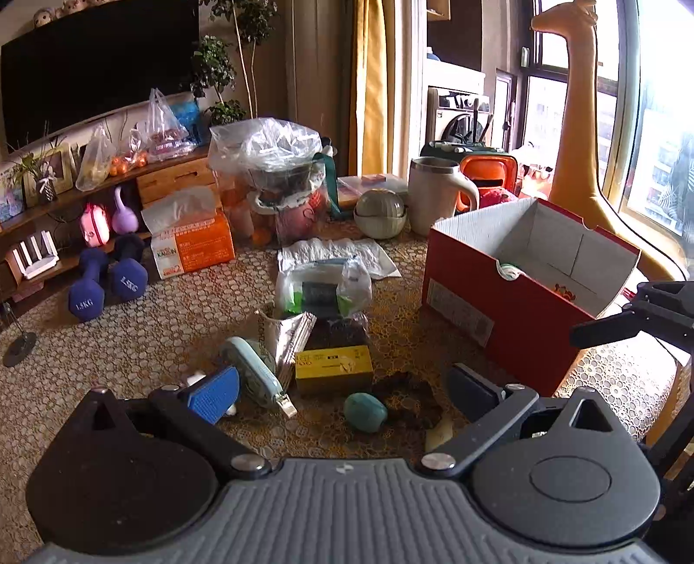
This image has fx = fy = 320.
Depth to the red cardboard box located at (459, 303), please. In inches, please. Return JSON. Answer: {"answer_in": 13.6}
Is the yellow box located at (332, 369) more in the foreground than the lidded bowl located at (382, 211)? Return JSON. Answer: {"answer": true}
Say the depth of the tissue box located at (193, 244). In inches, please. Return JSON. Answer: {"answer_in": 18.0}
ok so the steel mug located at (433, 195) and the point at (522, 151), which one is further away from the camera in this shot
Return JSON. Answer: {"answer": "point at (522, 151)"}
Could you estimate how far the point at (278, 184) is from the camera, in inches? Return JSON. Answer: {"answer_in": 19.5}
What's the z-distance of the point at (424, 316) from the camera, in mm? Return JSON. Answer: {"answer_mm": 389}
